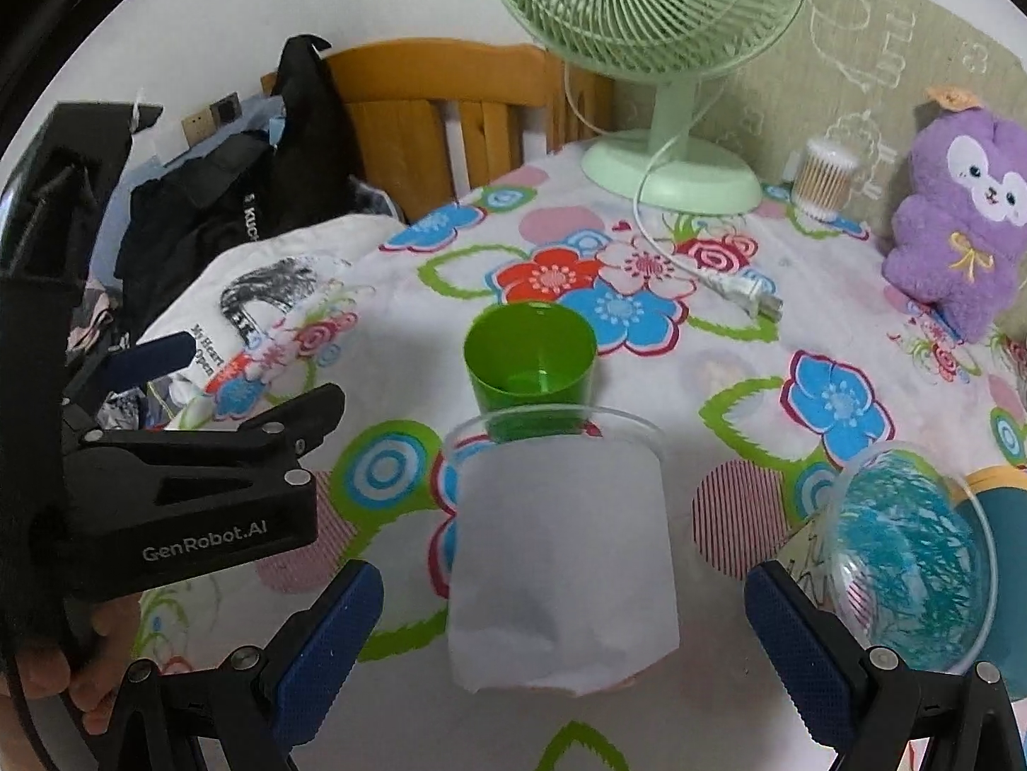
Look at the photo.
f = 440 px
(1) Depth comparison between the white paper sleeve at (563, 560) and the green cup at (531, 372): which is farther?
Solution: The green cup is the more distant one.
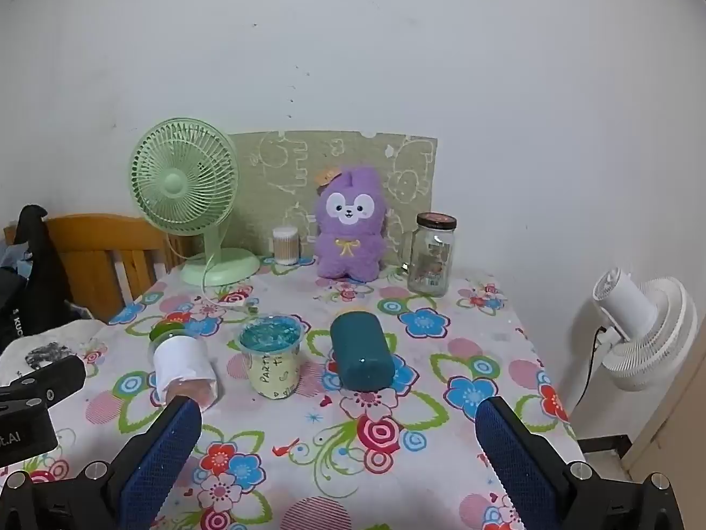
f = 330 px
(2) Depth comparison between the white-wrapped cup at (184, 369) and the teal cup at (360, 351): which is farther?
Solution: The teal cup is the more distant one.
